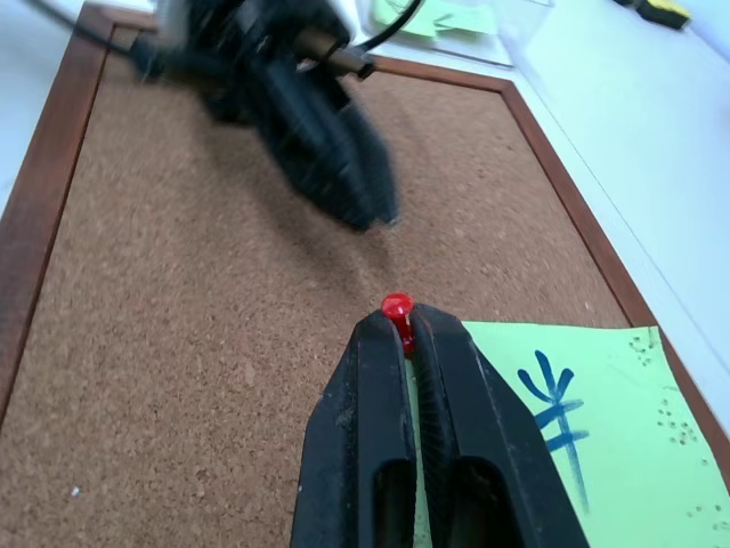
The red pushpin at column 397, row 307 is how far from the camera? 95 millimetres
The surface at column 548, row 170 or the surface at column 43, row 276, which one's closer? the surface at column 43, row 276
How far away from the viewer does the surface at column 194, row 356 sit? 154 millimetres
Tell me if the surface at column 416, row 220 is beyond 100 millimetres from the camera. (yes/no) yes
